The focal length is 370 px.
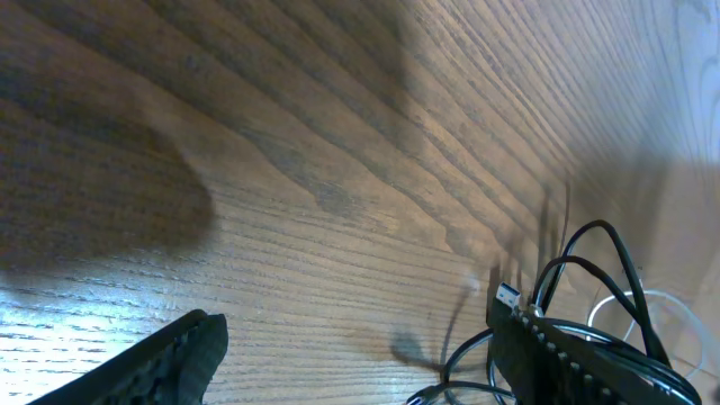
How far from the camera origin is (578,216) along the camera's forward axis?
0.281 meters

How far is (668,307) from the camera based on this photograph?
1.931 ft

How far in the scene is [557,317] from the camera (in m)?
0.312

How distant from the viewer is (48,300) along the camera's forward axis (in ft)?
0.311

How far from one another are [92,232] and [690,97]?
50.0cm

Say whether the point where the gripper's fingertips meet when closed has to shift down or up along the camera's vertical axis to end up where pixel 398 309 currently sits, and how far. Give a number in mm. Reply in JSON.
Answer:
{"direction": "down", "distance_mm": 19}

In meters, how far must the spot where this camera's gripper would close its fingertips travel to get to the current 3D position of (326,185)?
0.059

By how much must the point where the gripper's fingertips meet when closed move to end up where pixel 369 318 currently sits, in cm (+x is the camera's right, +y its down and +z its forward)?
(0.4, 2.0, 7.5)

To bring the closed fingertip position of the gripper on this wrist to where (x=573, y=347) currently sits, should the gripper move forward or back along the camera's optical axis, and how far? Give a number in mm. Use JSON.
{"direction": "back", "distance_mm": 22}

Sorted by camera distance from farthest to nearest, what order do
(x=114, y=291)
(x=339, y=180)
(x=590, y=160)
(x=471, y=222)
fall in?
(x=590, y=160)
(x=471, y=222)
(x=339, y=180)
(x=114, y=291)

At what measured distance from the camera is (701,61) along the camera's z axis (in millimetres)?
356

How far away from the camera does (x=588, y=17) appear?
21.4cm

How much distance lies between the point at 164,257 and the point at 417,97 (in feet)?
0.362

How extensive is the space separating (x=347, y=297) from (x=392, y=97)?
0.086 meters

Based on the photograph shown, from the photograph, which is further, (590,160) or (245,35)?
(590,160)

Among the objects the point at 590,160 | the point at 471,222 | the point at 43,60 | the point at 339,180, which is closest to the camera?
the point at 43,60

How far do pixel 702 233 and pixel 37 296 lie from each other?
0.822 meters

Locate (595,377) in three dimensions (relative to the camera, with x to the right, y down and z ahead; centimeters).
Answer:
(4.0, 3.0, 6.3)

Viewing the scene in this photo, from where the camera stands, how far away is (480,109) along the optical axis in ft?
0.582

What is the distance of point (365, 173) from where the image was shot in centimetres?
14.6

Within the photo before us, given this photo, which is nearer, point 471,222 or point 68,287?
point 68,287

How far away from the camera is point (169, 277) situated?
111 mm

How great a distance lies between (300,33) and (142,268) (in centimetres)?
8.6

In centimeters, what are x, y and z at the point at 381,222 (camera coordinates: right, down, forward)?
(0.8, 0.8, 15.8)

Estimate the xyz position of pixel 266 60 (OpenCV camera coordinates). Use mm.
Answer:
(-30, -44, 111)

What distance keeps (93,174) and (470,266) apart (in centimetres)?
18.0
